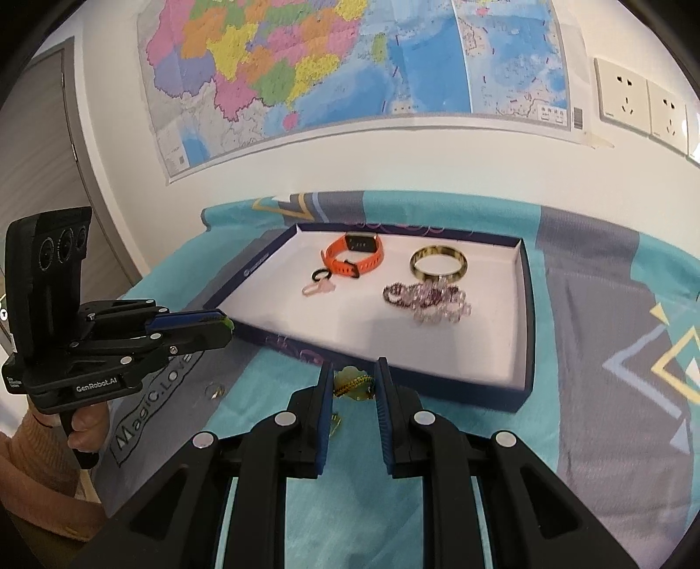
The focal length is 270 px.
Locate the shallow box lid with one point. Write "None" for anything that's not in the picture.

(523, 315)

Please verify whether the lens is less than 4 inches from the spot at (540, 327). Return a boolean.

False

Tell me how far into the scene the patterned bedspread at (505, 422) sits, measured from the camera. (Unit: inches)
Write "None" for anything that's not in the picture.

5.6 inches

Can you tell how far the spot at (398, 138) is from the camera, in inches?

12.4 inches

